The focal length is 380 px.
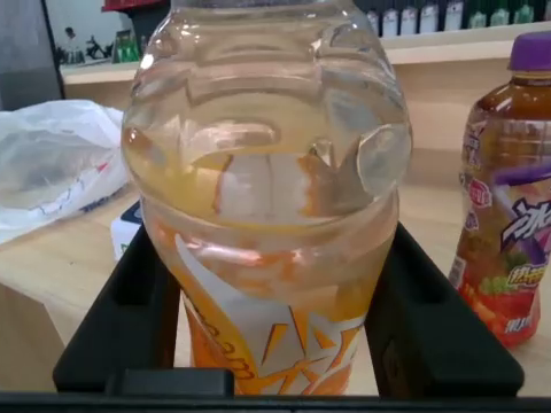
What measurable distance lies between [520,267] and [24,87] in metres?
1.014

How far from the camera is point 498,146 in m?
0.224

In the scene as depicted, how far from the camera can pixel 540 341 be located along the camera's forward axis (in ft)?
1.028

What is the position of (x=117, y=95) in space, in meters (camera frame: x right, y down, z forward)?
(-0.387, -0.270, 0.876)

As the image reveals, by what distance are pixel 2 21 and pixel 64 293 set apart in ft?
2.507

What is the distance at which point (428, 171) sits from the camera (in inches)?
22.24

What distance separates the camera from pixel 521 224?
0.235 meters

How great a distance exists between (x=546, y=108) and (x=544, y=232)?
2.92 inches

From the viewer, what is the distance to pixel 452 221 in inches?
17.79

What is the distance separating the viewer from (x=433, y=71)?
57.0 cm

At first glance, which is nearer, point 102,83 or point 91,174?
point 91,174

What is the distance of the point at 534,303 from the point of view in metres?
0.281

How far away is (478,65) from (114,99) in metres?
0.759

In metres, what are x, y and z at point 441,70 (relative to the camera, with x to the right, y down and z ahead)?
(0.237, -0.196, 0.564)

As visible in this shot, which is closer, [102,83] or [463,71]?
[463,71]

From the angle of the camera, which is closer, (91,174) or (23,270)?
(23,270)

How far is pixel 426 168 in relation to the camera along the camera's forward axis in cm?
57.2

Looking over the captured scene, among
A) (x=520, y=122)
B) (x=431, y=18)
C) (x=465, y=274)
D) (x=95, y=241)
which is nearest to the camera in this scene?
(x=520, y=122)

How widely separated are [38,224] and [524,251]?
0.605 m

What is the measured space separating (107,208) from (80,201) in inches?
1.71

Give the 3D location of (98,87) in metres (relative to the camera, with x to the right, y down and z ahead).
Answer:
(-0.434, -0.290, 0.871)

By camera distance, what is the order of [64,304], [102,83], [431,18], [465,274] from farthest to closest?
1. [431,18]
2. [102,83]
3. [64,304]
4. [465,274]

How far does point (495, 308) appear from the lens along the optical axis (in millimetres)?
279
